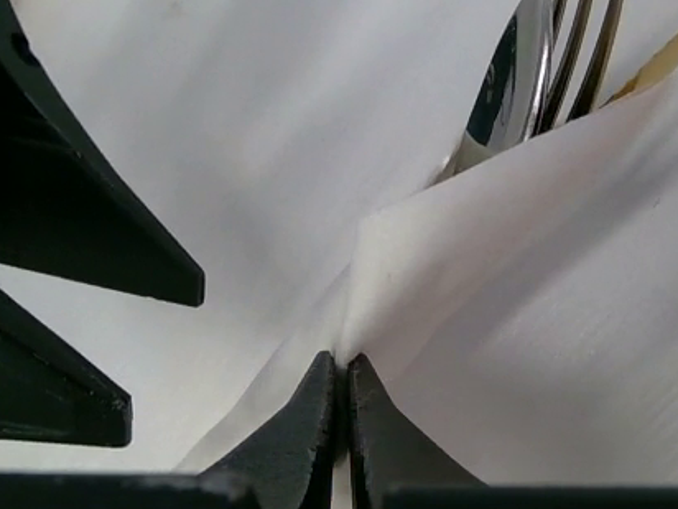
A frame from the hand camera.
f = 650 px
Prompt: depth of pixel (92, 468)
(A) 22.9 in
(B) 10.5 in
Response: (B)

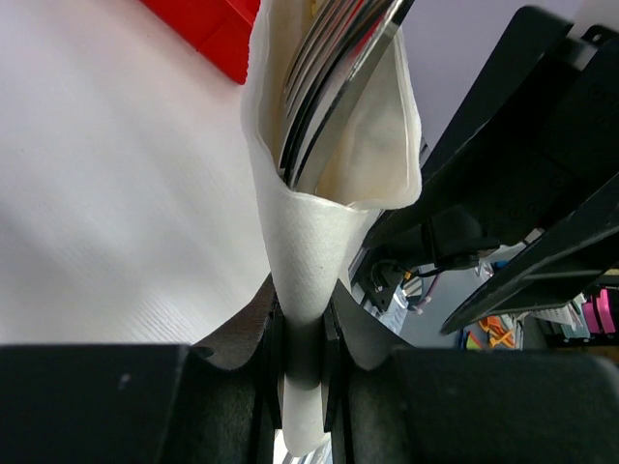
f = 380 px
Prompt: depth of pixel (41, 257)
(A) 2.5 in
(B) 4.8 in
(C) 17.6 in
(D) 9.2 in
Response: (D)

